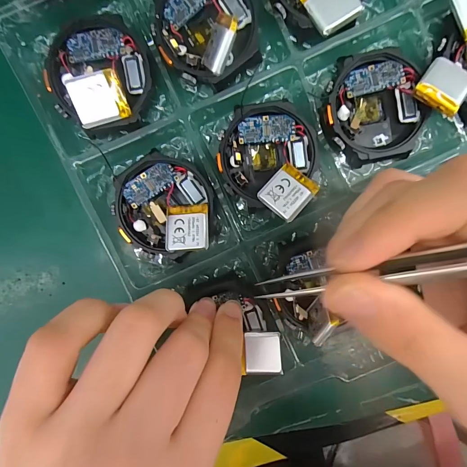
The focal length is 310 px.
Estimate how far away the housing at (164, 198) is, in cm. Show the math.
Endpoints: (156, 150), (156, 255)
Actual span ≈ 5.2 cm
Span in pixels = 255 − 150 = 105 px
Depth = focal length × actual span ÷ span in pixels = 310 × 5.2 ÷ 105 = 15.4 cm
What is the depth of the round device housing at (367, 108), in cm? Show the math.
Endpoints: (374, 50), (374, 162)
Actual span ≈ 5.6 cm
Span in pixels = 162 − 50 = 112 px
Depth = focal length × actual span ÷ span in pixels = 310 × 5.6 ÷ 112 = 15.5 cm
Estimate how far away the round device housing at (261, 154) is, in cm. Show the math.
Endpoints: (287, 101), (287, 222)
Actual span ≈ 5.9 cm
Span in pixels = 222 − 101 = 121 px
Depth = focal length × actual span ÷ span in pixels = 310 × 5.9 ÷ 121 = 15.1 cm
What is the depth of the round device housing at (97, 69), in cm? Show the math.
Endpoints: (94, 15), (94, 137)
Actual span ≈ 5.7 cm
Span in pixels = 137 − 15 = 122 px
Depth = focal length × actual span ÷ span in pixels = 310 × 5.7 ÷ 122 = 14.5 cm
